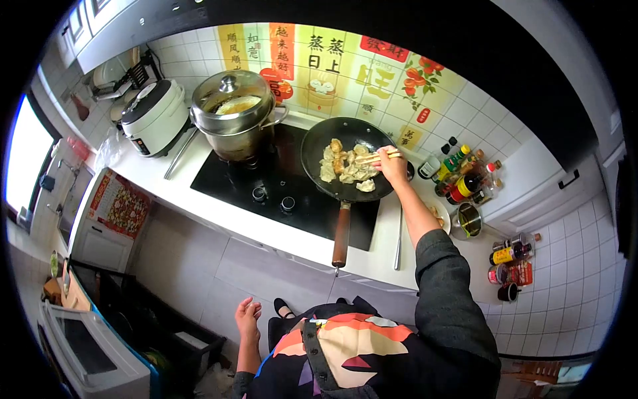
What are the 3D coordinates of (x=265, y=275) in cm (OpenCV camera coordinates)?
(-34.8, 43.9, 122.2)

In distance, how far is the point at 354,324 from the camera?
0.985 feet

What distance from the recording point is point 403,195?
427 mm

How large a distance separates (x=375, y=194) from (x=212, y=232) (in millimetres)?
1091

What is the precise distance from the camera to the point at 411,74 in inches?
18.96

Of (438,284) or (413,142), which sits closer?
(438,284)

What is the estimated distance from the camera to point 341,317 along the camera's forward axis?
1.108ft

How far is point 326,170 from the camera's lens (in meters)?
0.651

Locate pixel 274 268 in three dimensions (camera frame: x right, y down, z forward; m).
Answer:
(-0.281, 0.387, 1.227)

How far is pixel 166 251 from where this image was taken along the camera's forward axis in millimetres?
1187

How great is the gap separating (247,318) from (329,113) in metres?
0.770

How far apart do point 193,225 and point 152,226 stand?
0.443 m

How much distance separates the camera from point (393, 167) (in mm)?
440

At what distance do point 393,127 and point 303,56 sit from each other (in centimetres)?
42.8

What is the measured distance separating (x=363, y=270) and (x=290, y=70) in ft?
2.413

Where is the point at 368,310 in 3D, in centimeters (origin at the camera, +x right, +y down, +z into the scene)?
(13.4, 28.8, 50.4)

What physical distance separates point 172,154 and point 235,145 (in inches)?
18.18

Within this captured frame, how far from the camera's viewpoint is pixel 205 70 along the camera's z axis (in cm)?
65.9

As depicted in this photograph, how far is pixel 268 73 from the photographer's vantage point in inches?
25.57
